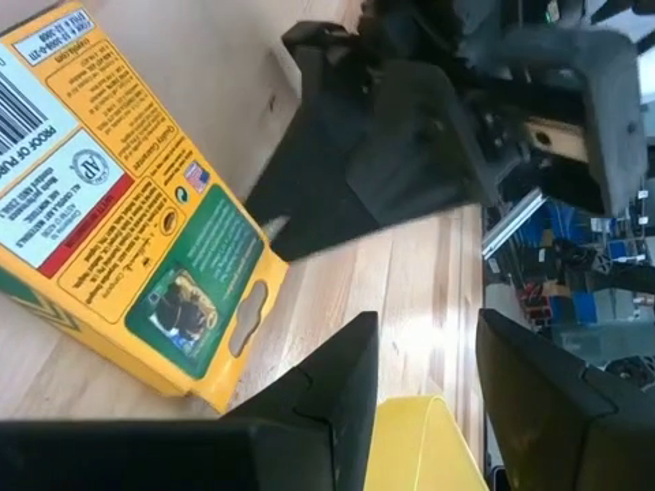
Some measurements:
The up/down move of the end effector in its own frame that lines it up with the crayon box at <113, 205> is 25 mm up.
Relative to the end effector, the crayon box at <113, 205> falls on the left.
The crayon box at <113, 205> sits 123 mm from the camera.
